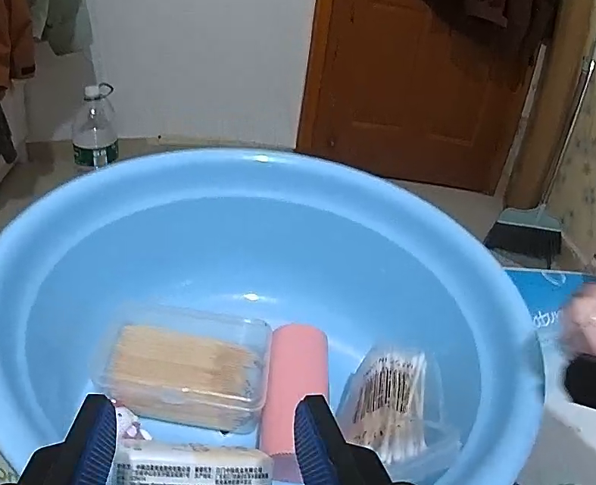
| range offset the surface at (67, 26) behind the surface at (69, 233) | 86.7 cm |
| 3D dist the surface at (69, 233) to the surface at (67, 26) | 117.3 cm |
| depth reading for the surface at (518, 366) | 18.0 cm |
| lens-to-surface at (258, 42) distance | 145.5 cm |
